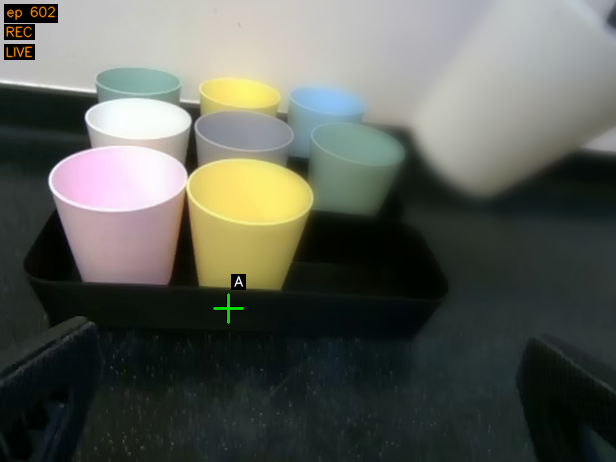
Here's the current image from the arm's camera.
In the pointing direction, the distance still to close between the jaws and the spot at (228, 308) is 13.9 cm.
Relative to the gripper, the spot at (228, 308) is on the left.
